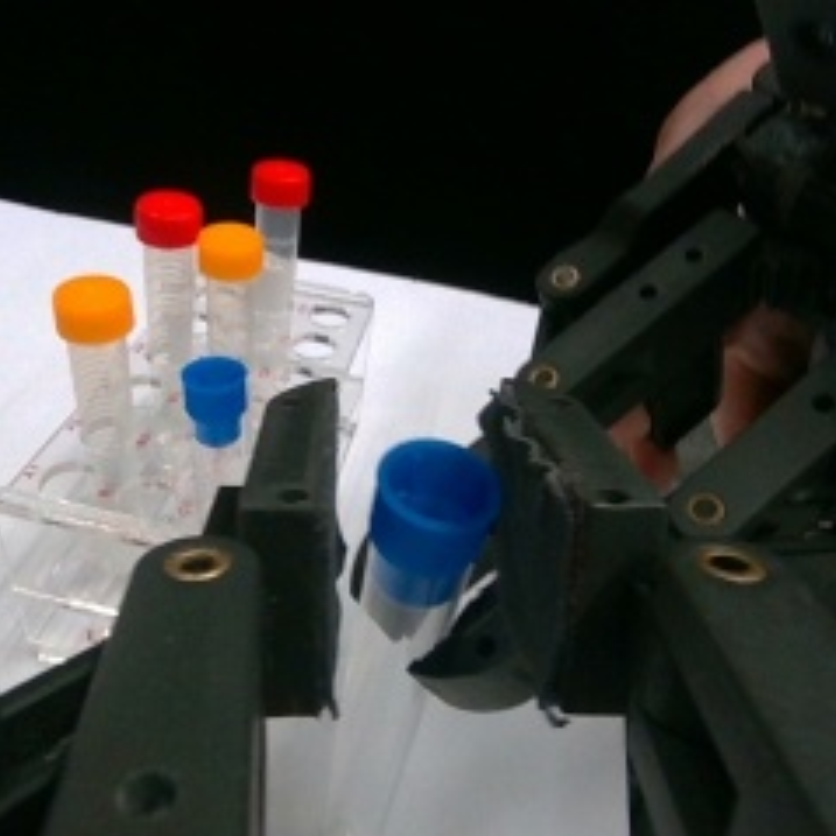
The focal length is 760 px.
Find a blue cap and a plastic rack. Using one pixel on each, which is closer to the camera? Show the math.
Blue cap: at (431, 505), depth: about 10.6 cm
Plastic rack: at (183, 508), depth: about 21.7 cm
Compare the depths: 10.6 < 21.7
Answer: blue cap
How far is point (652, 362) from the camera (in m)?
0.135
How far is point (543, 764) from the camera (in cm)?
23.8
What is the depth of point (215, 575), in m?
0.067
